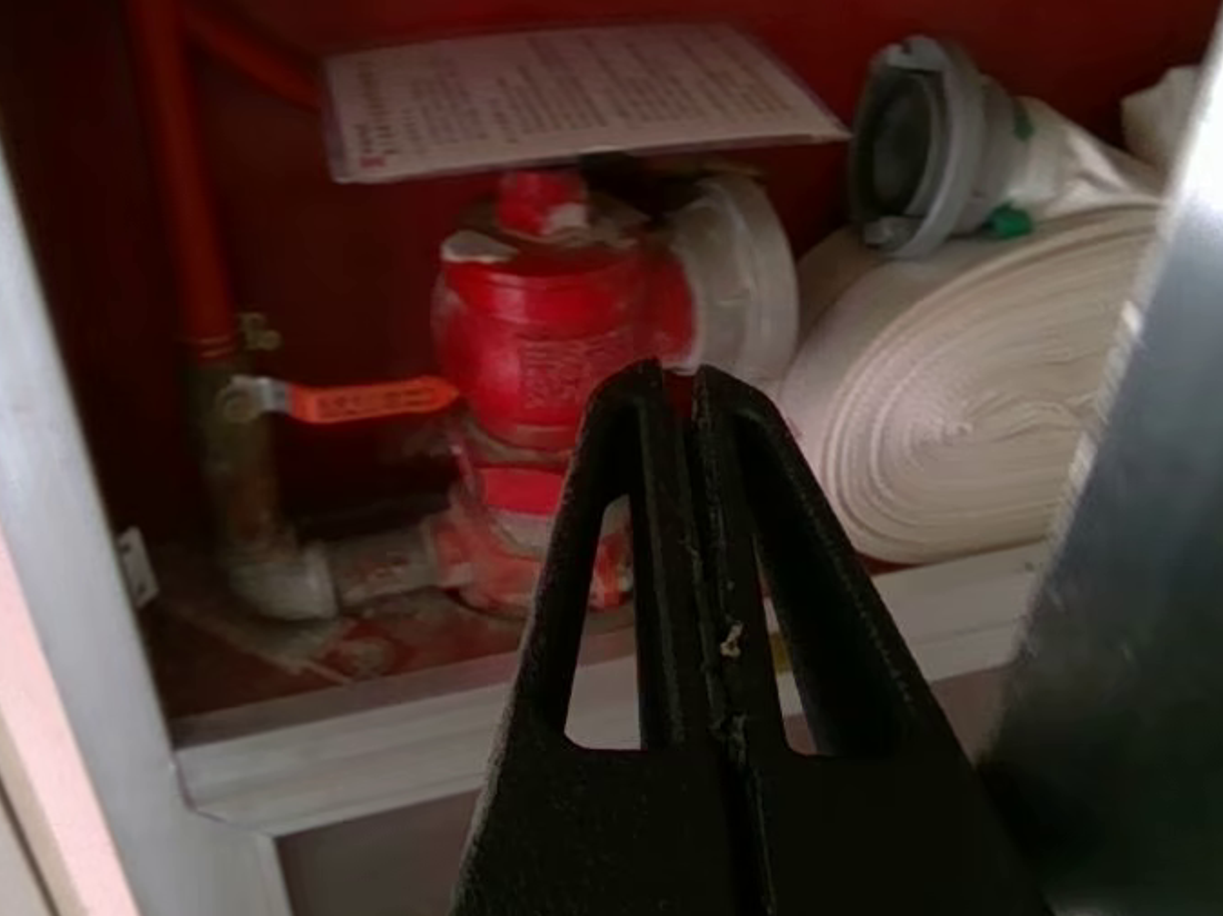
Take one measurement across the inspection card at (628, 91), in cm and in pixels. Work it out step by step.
Actual size: about 20.5 cm
Edges: (321, 120), (798, 76)
Size in the image = sqrt((798 - 321)^2 + (120 - 76)^2) = 479 px
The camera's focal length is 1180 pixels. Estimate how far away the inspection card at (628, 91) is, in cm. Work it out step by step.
Distance = focal length * actual size / size in the image = 1180 * 20.5 / 479 = 50.5 cm
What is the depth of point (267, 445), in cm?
57.2
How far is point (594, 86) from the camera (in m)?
0.504
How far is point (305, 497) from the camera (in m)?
0.659
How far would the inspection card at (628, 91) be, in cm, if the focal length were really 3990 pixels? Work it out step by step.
Distance = focal length * actual size / size in the image = 3990 * 20.5 / 479 = 170.8 cm
